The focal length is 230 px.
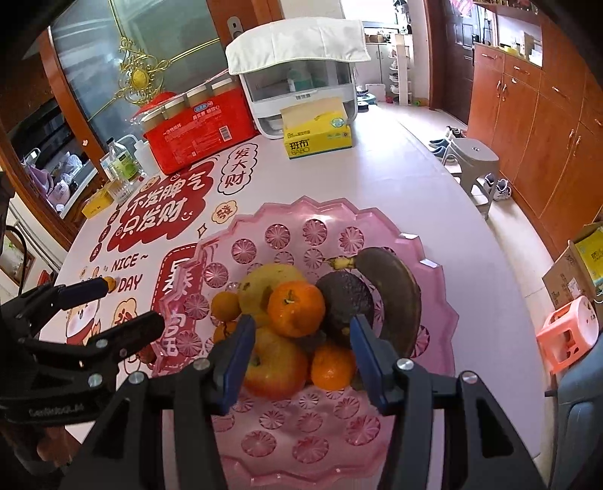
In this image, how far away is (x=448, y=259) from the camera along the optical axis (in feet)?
0.81

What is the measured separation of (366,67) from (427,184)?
305.8 centimetres

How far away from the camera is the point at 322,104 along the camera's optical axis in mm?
396

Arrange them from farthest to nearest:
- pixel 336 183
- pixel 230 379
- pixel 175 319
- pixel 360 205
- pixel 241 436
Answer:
pixel 336 183 > pixel 360 205 > pixel 175 319 > pixel 241 436 > pixel 230 379

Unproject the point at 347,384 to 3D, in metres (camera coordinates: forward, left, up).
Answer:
(0.169, -0.038, -0.104)

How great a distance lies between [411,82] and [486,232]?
3.11 meters

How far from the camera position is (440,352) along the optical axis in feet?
0.46

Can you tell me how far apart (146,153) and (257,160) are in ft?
1.36

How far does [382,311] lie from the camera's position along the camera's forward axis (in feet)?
0.60

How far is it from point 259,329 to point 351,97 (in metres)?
0.51

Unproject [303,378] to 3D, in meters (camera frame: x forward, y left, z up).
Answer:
(0.168, -0.001, -0.096)

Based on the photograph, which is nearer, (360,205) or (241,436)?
(241,436)

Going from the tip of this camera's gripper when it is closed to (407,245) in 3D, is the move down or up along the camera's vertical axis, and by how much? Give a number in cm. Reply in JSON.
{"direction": "up", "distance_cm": 4.9}

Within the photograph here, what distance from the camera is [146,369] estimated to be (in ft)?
0.78

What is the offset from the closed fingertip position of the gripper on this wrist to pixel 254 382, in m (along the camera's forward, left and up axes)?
(0.031, 0.039, -0.060)

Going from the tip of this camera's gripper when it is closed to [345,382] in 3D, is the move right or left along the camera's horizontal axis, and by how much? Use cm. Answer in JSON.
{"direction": "right", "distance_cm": 3.4}

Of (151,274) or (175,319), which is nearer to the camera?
(175,319)

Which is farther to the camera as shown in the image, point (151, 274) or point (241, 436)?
point (151, 274)

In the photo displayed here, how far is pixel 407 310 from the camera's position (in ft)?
0.52

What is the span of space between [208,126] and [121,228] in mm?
349

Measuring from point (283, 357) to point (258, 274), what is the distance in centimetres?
8.3

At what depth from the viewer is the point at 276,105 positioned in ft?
1.38

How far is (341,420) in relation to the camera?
15.3 centimetres

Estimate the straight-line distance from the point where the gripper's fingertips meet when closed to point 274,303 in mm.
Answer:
47

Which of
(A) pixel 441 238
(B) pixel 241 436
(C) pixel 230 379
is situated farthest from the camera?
(A) pixel 441 238

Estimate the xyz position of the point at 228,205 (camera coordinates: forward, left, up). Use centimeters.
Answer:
(39.1, 13.3, 9.7)

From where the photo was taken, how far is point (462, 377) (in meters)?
0.06
